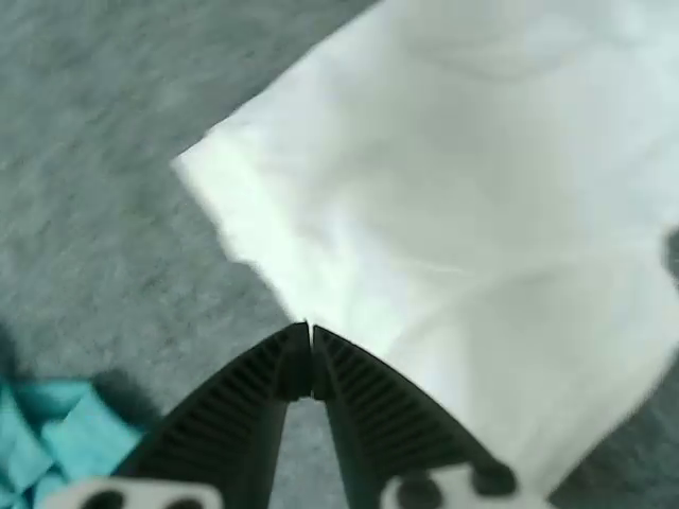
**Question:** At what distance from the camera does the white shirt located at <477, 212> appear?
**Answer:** approx. 20 cm

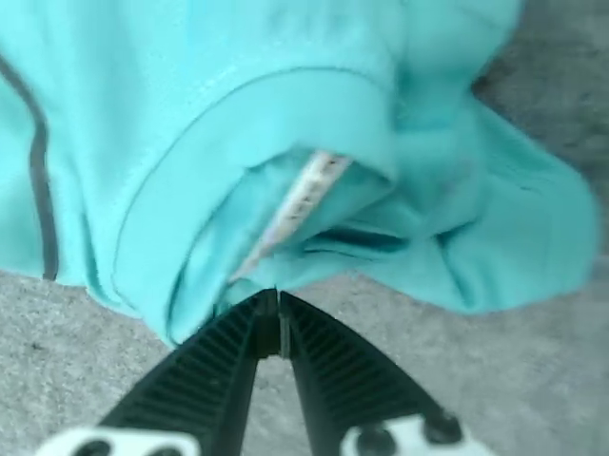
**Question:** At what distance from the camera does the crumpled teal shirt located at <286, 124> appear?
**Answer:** approx. 10 cm

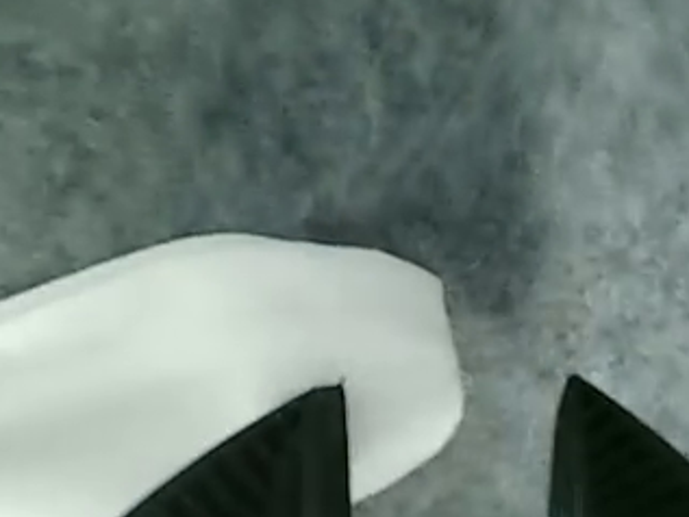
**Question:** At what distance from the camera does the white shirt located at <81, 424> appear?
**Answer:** approx. 13 cm

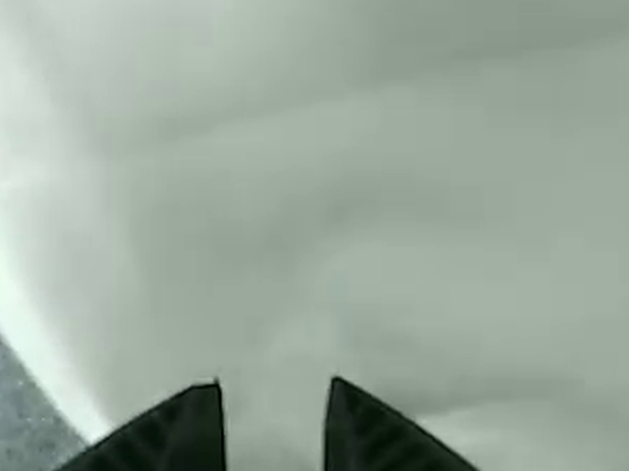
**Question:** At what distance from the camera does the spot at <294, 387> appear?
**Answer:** approx. 15 cm

